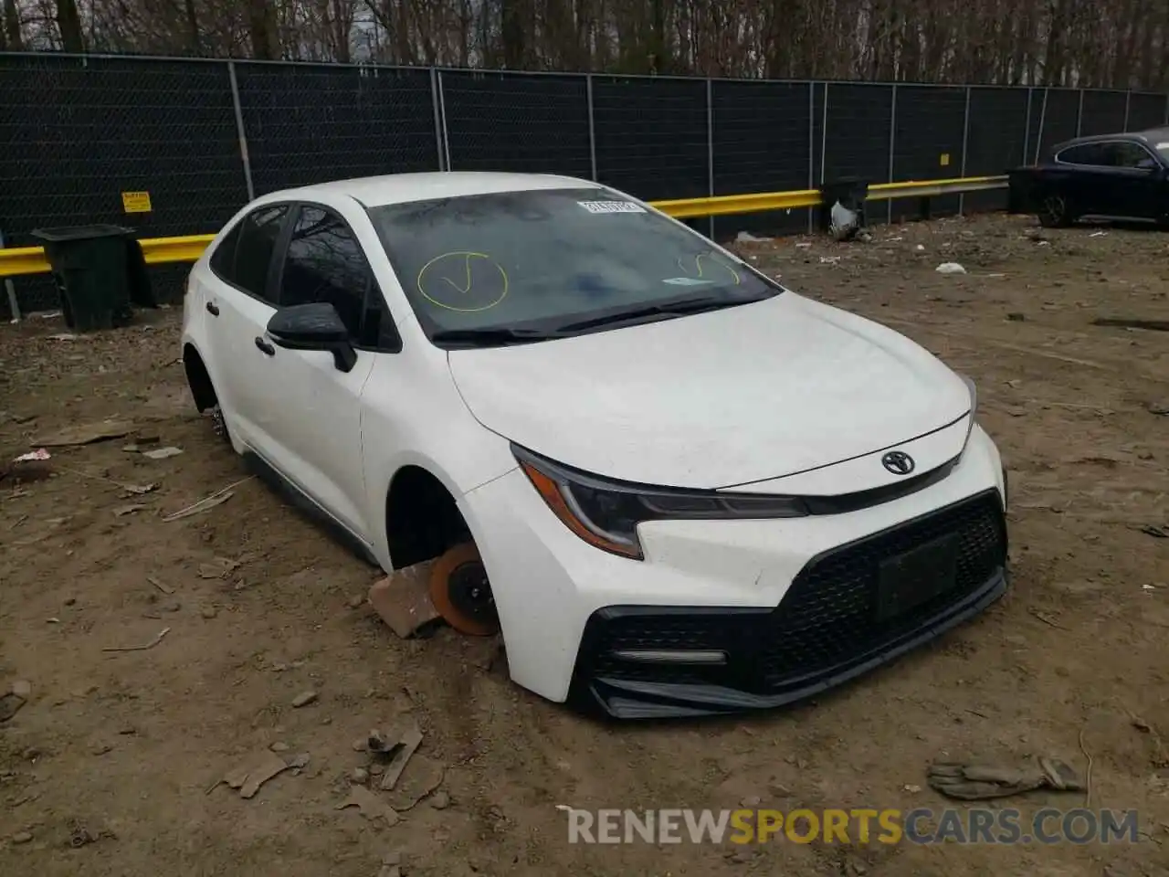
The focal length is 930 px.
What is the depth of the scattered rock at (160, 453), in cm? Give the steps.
Opposite edges: (145, 457), (181, 449)
Real span: about 21.7 cm
Apparent span = sqrt((181 - 145)^2 + (457 - 449)^2) = 37 px
Distance = focal length * real span / apparent span = 930 * 21.7 / 37 = 545.4 cm
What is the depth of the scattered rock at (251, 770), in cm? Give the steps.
Opposite edges: (233, 789), (279, 753)
Real span: about 16.5 cm
Apparent span = sqrt((279 - 233)^2 + (789 - 753)^2) = 58 px
Distance = focal length * real span / apparent span = 930 * 16.5 / 58 = 264.6 cm
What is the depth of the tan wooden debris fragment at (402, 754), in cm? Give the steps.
Opposite edges: (417, 725), (385, 791)
Real span: about 21.2 cm
Apparent span = sqrt((417 - 385)^2 + (791 - 725)^2) = 73 px
Distance = focal length * real span / apparent span = 930 * 21.2 / 73 = 270.1 cm
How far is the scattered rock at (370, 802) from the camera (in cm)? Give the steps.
Opposite edges: (337, 803), (397, 821)
Real span: about 16.8 cm
Apparent span = sqrt((397 - 337)^2 + (821 - 803)^2) = 63 px
Distance = focal length * real span / apparent span = 930 * 16.8 / 63 = 248.0 cm
